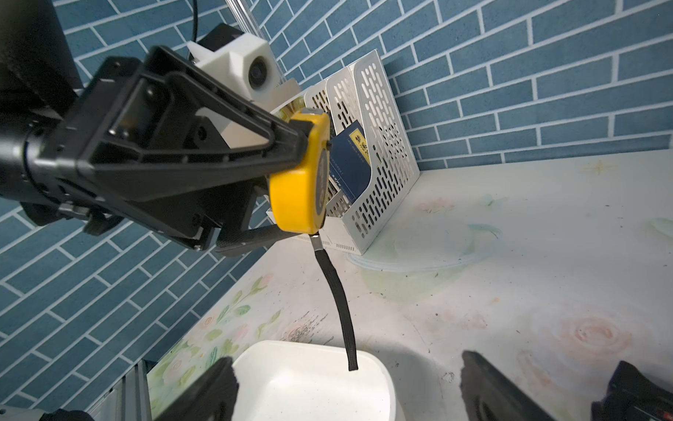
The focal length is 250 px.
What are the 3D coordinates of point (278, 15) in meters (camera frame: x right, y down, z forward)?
(-0.152, -0.475, 0.678)

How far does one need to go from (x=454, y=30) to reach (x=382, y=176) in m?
0.265

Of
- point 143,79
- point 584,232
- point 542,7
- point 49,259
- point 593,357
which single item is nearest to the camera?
point 143,79

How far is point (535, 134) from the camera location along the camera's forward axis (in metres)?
0.457

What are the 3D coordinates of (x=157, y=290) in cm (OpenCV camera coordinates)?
(-44.7, 18.8, 62.2)

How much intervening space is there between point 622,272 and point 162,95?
0.426m

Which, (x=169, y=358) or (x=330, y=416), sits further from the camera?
(x=169, y=358)

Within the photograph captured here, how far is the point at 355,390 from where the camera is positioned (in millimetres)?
294

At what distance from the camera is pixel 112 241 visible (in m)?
0.571

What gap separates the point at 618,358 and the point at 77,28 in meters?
0.984

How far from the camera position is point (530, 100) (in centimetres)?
43.3

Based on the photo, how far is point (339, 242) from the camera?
518 millimetres

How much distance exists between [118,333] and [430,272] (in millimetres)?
705

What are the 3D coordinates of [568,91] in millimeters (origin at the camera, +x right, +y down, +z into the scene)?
(371, -177, 396)

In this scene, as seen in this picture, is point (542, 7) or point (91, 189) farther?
point (542, 7)

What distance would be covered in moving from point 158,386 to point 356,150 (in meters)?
0.607

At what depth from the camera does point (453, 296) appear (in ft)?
1.085

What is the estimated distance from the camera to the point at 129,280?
1.934 feet

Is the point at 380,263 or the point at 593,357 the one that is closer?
the point at 593,357

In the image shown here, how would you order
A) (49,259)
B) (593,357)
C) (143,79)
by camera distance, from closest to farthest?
(143,79)
(593,357)
(49,259)

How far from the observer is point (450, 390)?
0.819 ft

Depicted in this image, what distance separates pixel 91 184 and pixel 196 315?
69.3cm

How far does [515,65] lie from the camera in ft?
1.373
